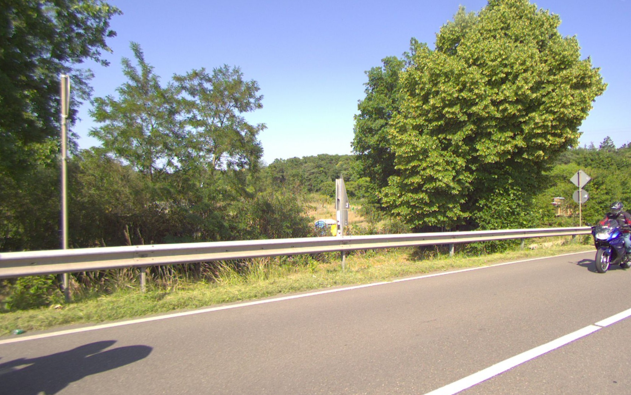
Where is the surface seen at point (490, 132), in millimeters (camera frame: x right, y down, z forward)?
(6797, -2428, 14762)

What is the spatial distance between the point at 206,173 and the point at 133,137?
2984 mm

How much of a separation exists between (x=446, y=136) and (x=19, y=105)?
13.5 meters

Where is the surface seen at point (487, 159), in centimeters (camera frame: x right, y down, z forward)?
(659, -141, 1460)

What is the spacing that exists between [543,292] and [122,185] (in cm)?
1612

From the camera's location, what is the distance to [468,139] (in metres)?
15.4

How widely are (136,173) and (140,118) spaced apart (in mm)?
2146

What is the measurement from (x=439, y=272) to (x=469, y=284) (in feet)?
4.41

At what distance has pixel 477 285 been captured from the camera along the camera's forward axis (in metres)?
7.19

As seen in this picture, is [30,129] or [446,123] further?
[446,123]

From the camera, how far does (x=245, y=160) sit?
53.4 ft

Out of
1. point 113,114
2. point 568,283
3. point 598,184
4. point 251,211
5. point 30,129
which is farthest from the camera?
point 598,184

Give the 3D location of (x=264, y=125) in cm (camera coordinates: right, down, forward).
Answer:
(-197, -268, 1482)

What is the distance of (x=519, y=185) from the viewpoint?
1666cm

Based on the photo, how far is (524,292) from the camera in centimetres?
658

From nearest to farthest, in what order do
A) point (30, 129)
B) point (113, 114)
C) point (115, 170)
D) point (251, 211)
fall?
point (30, 129)
point (113, 114)
point (251, 211)
point (115, 170)

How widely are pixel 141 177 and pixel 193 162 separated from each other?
7.69 ft

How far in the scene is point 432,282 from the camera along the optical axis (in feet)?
24.5

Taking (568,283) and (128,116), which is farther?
(128,116)

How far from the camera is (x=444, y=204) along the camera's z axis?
51.9 ft

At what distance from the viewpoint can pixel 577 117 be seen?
45.8 feet

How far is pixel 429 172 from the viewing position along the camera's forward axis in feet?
47.3

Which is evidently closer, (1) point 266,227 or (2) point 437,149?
(2) point 437,149
